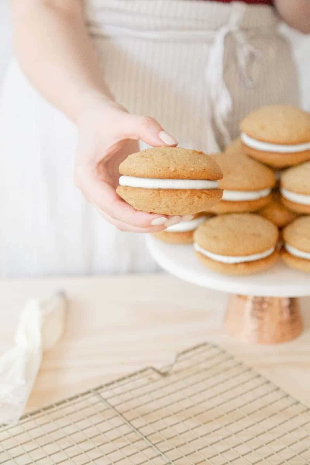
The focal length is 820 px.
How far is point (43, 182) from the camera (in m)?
0.955
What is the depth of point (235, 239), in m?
0.737
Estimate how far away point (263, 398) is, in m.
0.699
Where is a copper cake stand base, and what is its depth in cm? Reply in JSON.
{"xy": [263, 318], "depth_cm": 79.4}
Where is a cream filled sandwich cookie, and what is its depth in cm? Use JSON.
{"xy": [170, 181], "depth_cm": 62.1}
